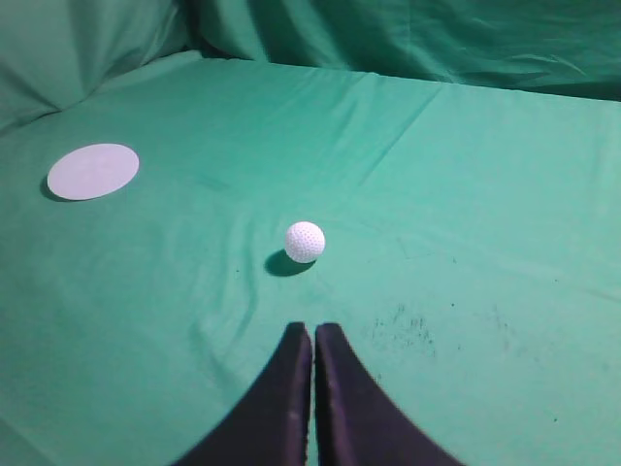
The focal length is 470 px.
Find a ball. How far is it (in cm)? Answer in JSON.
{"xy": [303, 242], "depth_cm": 44.1}
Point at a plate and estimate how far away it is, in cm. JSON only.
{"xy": [93, 172], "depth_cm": 65.8}
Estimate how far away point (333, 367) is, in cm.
9.3
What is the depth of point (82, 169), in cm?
66.4
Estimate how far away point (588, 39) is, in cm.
63.8
